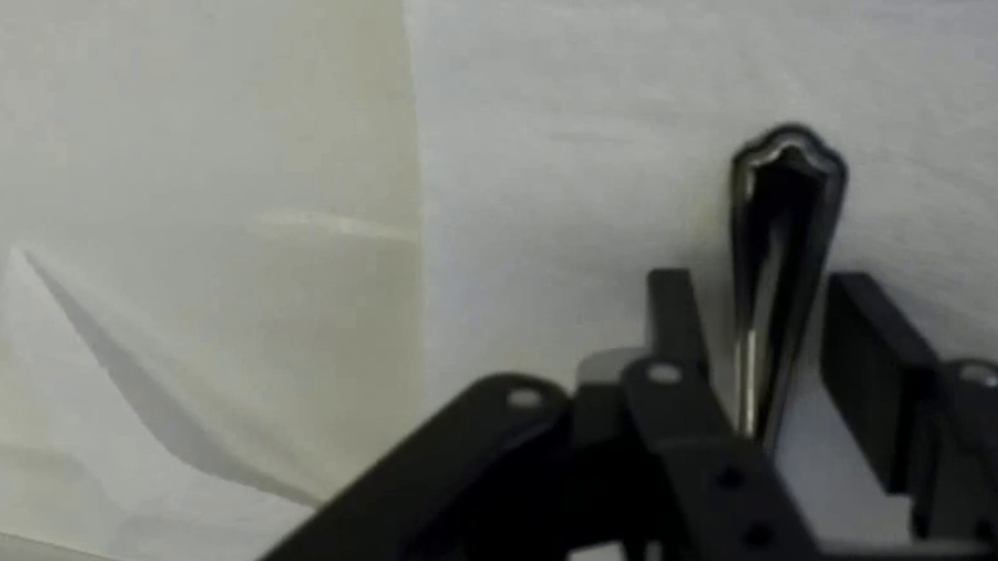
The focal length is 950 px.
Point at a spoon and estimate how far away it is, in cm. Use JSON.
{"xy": [783, 249], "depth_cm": 15.7}
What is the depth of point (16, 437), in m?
0.235
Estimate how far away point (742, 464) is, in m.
0.099
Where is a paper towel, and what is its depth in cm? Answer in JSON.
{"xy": [557, 107], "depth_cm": 16.5}
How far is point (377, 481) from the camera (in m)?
0.103
